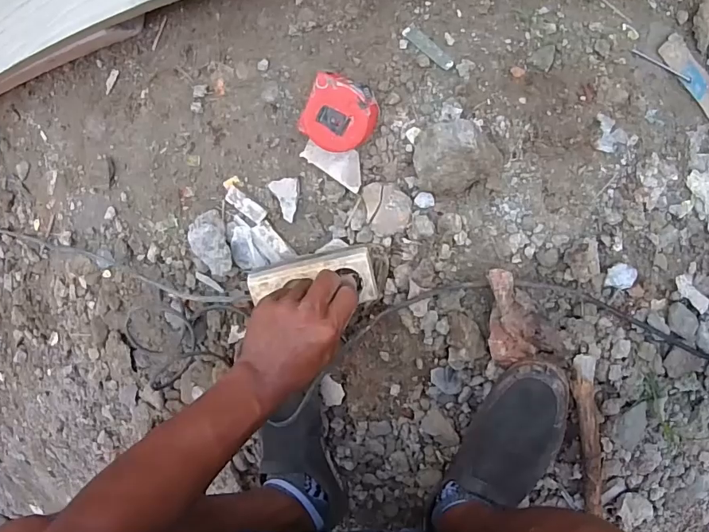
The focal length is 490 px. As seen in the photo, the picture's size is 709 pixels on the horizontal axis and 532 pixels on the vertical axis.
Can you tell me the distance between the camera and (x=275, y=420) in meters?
0.578

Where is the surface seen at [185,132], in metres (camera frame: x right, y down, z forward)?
(-0.214, -0.171, 0.580)

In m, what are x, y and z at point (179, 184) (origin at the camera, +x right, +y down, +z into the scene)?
(-0.231, -0.110, 0.613)

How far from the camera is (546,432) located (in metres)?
0.472

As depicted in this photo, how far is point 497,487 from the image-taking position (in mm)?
469

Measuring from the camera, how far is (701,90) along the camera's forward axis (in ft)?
1.268

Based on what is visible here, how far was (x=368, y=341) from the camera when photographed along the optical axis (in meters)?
0.571

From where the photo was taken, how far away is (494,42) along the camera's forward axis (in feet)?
1.446

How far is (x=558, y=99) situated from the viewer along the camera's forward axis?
0.442m

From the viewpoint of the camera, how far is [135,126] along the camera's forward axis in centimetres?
59.9

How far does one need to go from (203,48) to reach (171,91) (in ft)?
0.233

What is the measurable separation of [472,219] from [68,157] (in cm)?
60.3

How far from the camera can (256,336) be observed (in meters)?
0.452

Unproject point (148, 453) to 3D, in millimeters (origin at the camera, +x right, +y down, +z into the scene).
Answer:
(-168, 151, 353)
